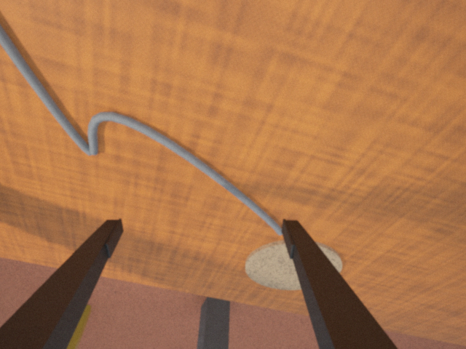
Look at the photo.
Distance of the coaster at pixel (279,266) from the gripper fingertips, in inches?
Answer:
6.2 in from the fingertips.
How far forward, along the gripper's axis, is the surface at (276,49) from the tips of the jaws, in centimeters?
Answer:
2.7 cm in the pointing direction.
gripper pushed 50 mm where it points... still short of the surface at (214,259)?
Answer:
Yes.
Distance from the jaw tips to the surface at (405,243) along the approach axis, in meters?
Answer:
Around 0.070 m to go.
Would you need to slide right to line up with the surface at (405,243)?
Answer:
Yes.
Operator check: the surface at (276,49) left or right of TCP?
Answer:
Right, judging by the image.
